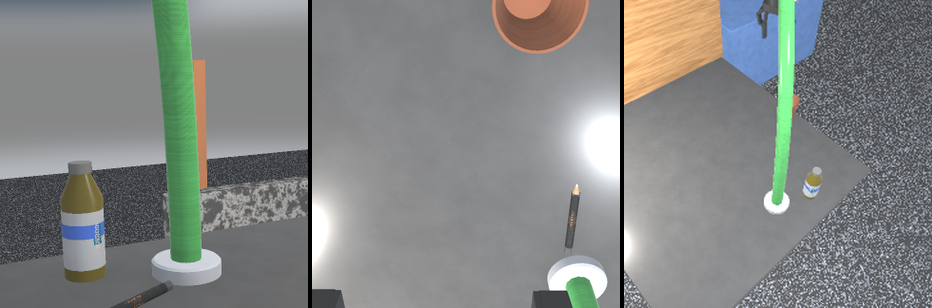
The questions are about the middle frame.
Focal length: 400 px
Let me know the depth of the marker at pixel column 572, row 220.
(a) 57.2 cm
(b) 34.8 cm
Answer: a
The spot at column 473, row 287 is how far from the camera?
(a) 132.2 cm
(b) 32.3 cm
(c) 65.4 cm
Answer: c
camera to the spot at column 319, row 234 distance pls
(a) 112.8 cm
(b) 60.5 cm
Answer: b
